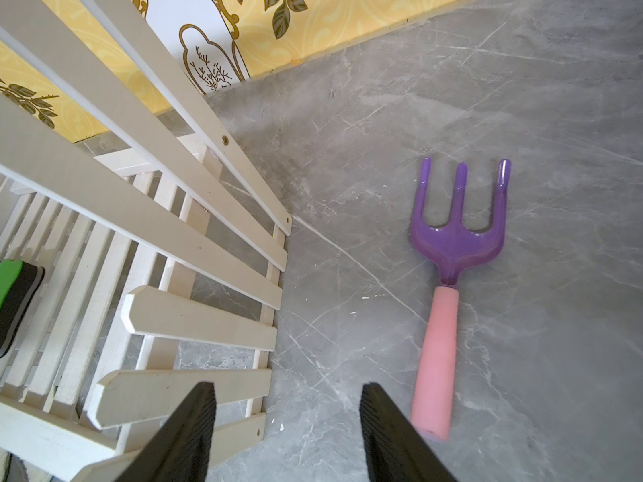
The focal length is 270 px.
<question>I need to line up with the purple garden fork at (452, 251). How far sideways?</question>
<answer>Just about 146 millimetres to the right.</answer>
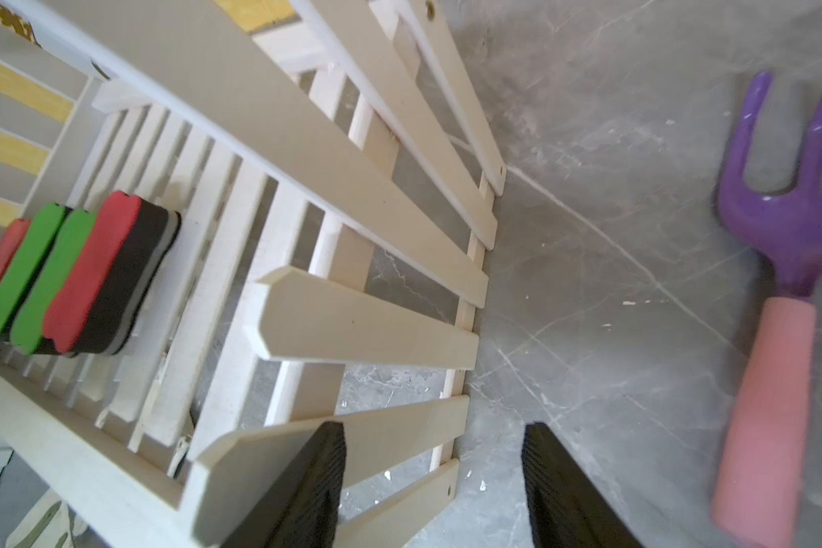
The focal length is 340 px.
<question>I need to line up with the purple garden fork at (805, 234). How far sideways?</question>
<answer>Just about 188 millimetres to the right.</answer>
